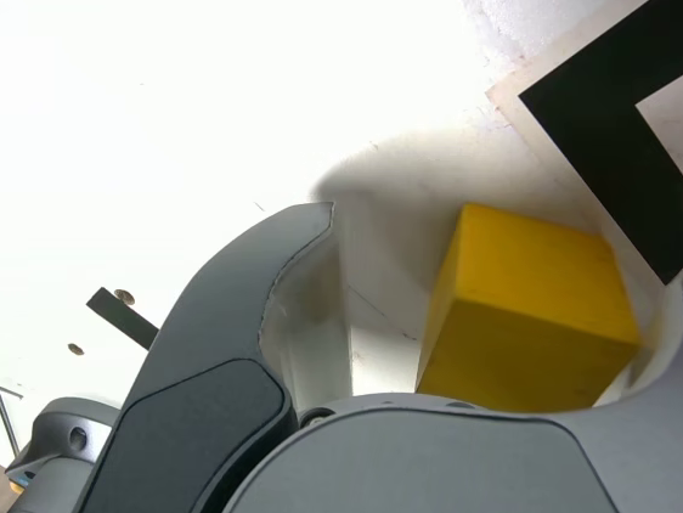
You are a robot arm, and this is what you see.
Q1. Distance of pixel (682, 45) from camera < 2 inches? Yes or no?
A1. No

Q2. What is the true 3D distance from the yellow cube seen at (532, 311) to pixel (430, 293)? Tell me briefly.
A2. The distance from the yellow cube seen at (532, 311) to pixel (430, 293) is 2.3 inches.

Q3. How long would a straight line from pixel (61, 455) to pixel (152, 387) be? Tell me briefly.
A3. Pixel (61, 455) and pixel (152, 387) sit about 9.9 inches from each other.

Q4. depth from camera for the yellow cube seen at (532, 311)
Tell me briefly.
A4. In this image, the depth of the yellow cube seen at (532, 311) is roughly 4.0 inches.

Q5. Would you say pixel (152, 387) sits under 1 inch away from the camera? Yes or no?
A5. No

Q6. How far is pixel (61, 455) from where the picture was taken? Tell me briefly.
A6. From where the picture was taken, pixel (61, 455) is about 10.5 inches away.

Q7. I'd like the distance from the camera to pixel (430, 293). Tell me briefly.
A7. The distance from the camera to pixel (430, 293) is 6.2 inches.

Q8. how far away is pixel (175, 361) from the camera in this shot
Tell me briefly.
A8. The distance between the lens and pixel (175, 361) is 3.0 inches.

